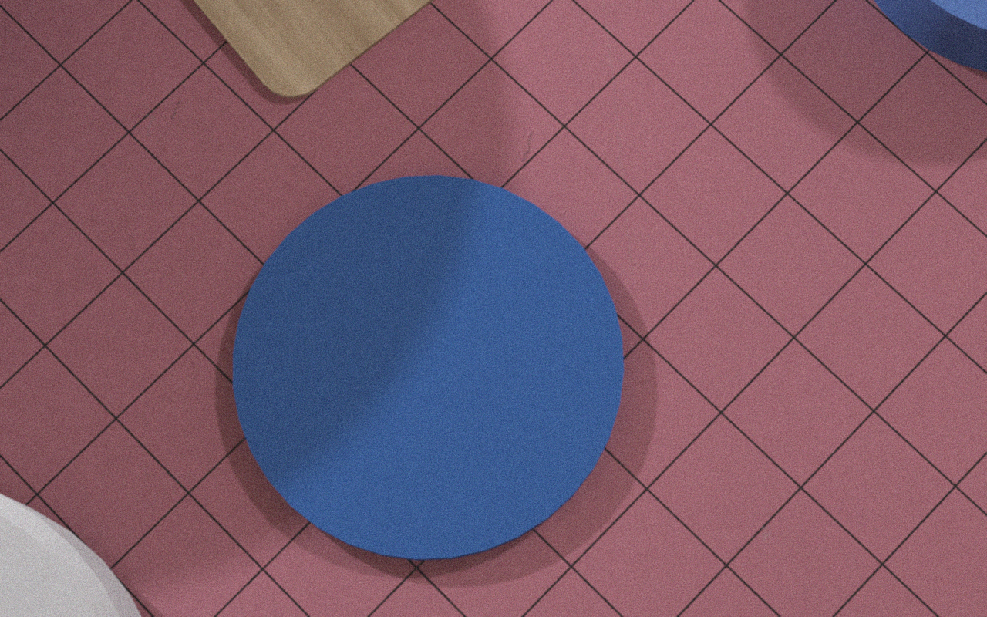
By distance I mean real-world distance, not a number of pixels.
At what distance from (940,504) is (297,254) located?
16.9 centimetres

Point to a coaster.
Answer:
(428, 367)

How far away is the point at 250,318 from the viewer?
17.60 inches

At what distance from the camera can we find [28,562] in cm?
40.3

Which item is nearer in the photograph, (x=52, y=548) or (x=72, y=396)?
(x=52, y=548)

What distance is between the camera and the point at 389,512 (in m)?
0.435

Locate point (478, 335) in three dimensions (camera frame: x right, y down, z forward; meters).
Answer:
(-0.004, 0.007, 0.444)

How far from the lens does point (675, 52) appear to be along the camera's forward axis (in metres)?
0.465

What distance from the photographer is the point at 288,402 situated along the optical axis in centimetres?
44.2

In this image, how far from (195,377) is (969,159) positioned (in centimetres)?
20.2

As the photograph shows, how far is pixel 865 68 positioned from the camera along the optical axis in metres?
0.463

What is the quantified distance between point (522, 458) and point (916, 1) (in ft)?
0.490

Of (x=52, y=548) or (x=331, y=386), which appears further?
(x=331, y=386)

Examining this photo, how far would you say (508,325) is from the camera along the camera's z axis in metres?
0.445

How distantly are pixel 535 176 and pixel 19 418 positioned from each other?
142 millimetres

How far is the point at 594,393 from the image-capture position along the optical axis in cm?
44.0

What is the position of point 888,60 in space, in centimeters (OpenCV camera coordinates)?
(10.2, -6.4, 46.3)
